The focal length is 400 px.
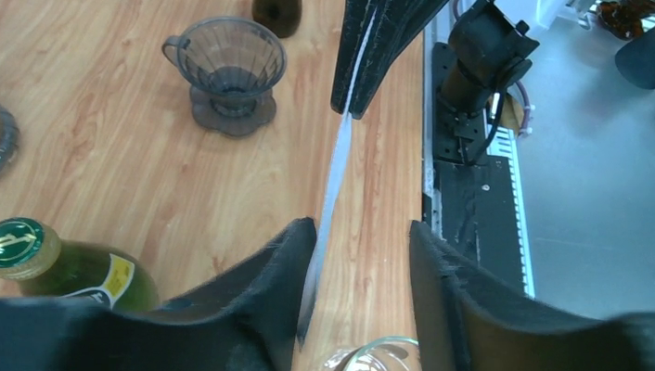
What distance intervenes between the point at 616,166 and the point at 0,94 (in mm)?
751

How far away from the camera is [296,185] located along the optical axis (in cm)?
44.0

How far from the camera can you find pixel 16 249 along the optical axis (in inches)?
7.55

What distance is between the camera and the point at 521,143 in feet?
1.709

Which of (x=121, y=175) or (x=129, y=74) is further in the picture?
(x=129, y=74)

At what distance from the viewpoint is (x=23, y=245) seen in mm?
193

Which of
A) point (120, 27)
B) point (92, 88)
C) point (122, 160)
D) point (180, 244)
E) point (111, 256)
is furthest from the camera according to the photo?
point (120, 27)

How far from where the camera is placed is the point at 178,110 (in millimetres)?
458

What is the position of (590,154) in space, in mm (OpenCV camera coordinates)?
(372, -44, 535)

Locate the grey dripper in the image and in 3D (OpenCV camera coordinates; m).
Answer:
(224, 71), at (-0.112, -0.125, 0.450)

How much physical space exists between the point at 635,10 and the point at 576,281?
0.519m

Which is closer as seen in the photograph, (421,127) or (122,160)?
(122,160)

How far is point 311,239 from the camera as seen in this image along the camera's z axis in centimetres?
13.6

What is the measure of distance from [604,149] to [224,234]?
1.735 ft

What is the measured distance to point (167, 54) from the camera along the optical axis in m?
0.420

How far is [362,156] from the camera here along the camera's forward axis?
0.472m

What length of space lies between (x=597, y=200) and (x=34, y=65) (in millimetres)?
687

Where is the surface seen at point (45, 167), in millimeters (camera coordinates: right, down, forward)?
(-269, -17, 405)
